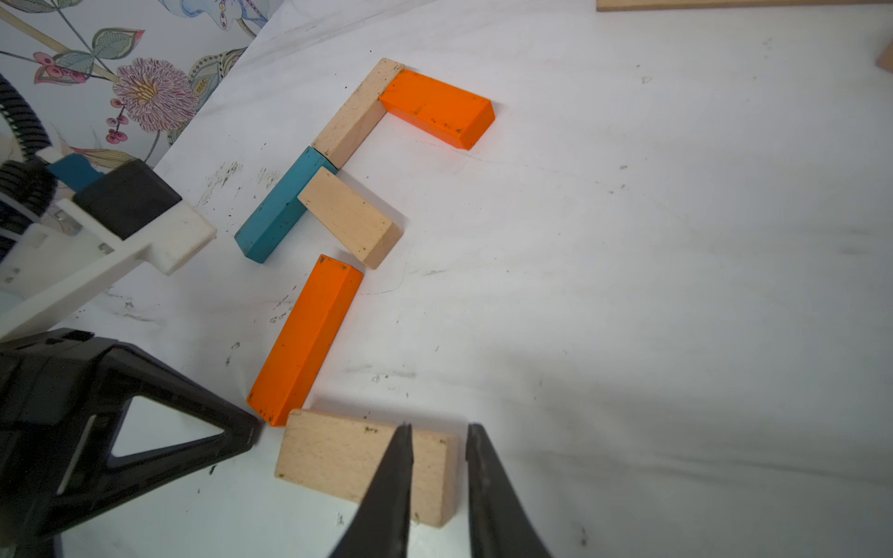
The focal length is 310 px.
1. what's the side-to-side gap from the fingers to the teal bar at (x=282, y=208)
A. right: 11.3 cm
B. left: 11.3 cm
B. left: 11.3 cm
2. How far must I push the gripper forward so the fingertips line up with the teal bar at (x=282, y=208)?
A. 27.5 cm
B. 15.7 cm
B. 15.7 cm
